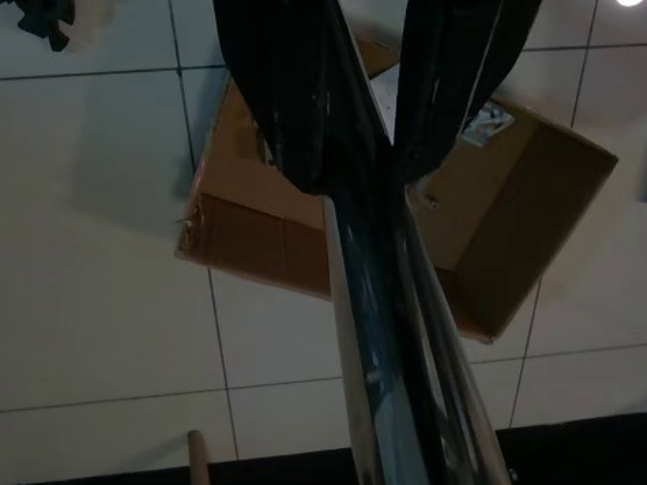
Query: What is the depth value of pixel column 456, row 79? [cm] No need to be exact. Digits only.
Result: 8
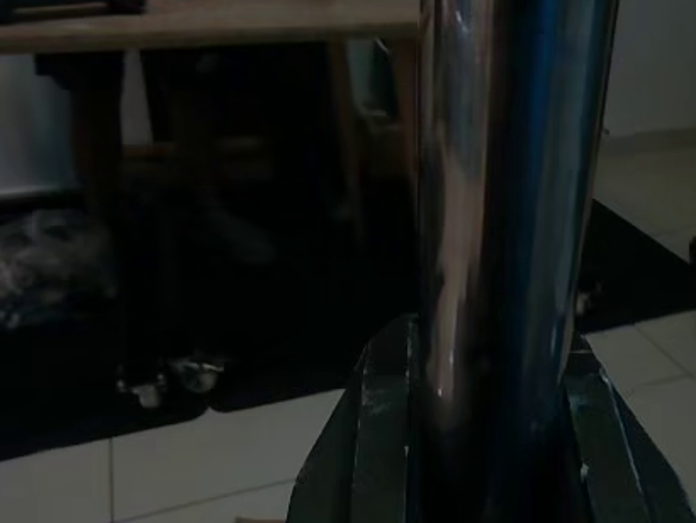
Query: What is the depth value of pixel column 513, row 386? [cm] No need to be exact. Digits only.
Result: 7
